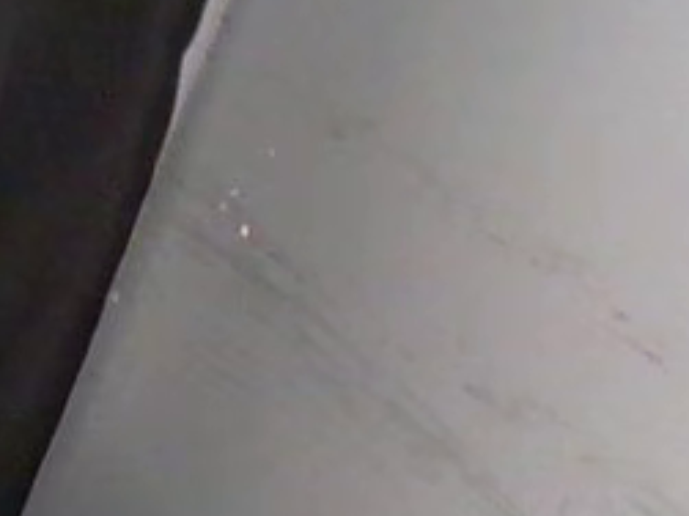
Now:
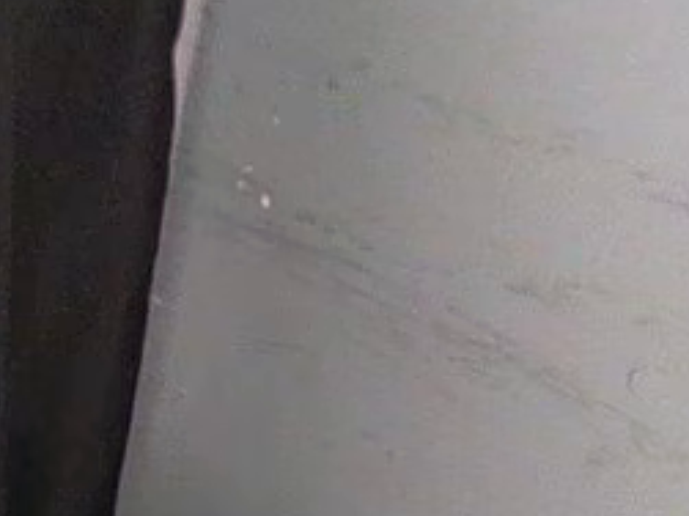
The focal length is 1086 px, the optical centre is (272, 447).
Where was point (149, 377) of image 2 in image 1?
[90, 370]
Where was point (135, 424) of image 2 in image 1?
[67, 412]
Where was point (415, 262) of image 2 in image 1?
[381, 335]
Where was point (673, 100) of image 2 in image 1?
[669, 253]
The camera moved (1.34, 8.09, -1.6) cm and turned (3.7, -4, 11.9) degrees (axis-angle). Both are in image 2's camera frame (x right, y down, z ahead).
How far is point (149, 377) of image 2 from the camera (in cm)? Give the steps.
Match in image 1: (90, 370)
Lens distortion: small
Corrected for the turn = (90, 370) rotated by (-3.7, 4, -11.9) degrees = (162, 471)
Disparity in y = 471 - 377 = 94 px
Pixels from centre = 471 - 447 = 24 px
Depth = (focal length * move down - pixels from centre * move ahead) / disparity = (1086 * 8.09 - 24 * (-1.6)) / 94 = (8785.74 - (-38.4)) / 94 = 8824.14 / 94 = 93.9 cm
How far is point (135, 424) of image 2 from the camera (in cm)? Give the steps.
Match in image 1: (67, 412)
Lens distortion: small
Corrected for the turn = (67, 412) rotated by (-3.7, 4, -11.9) degrees = (148, 517)
Disparity in y = 517 - 424 = 93 px
Pixels from centre = 517 - 447 = 70 px
Depth = (focal length * move down - pixels from centre * move ahead) / disparity = (1086 * 8.09 - 70 * (-1.6)) / 93 = (8785.74 - (-112)) / 93 = 8897.74 / 93 = 95.7 cm
